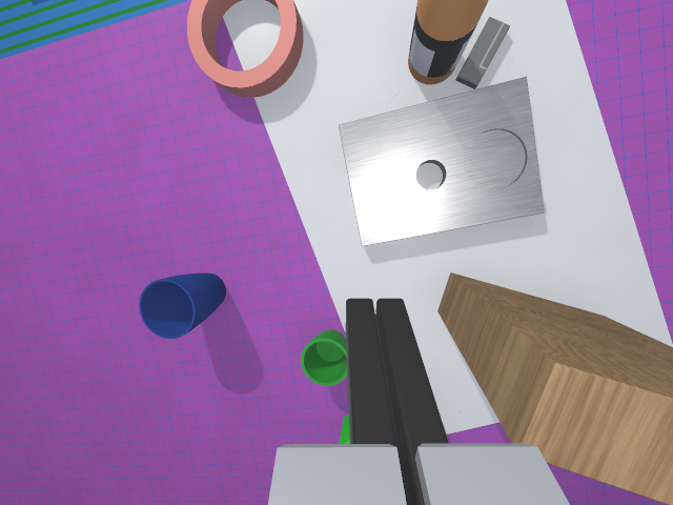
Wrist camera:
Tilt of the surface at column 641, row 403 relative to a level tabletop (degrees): 0
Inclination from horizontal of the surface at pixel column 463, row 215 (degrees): 0
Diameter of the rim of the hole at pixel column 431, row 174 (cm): 2.6
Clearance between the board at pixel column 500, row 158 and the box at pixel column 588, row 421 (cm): 4.2
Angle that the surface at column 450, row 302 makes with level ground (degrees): 90
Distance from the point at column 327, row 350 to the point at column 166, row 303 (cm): 17.0
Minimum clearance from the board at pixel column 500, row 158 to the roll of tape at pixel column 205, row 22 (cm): 7.2
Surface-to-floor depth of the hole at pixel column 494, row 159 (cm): 0.3
